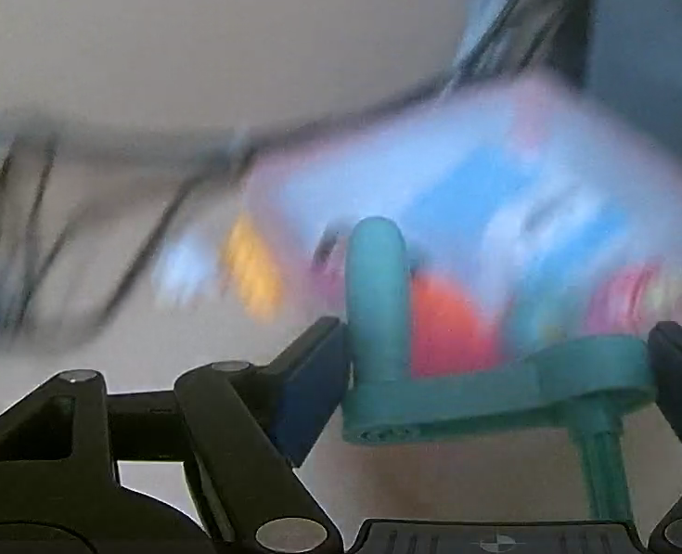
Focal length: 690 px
Operator: Compute the depth of the spot at <670, 28> in camera coordinates. A rough figure will do.
Robot: 0.33 m.
Operator: Now determine: the spot at <396, 537> or the spot at <625, 113>, which is farther from the camera?
Robot: My answer is the spot at <625, 113>.
Operator: Need the closer of the spot at <70, 160> and the spot at <617, 222> to the camera.
Robot: The spot at <617, 222>, it seems.
Operator: Need depth of the spot at <35, 299> from the camera. A rough figure will do.
Robot: About 0.40 m from the camera.
Operator: How far is the spot at <670, 28> located from the spot at <396, 537>? A rough figure will do.
Robot: My estimate is 0.35 m.
Operator: Taking depth into account, what's the distance between the spot at <35, 299> and the spot at <70, 160>? A rough figure will do.
Robot: 0.09 m
Operator: How far away does the spot at <19, 176> sit from the point where this was shot? A rough figure will do.
Robot: Roughly 0.39 m.
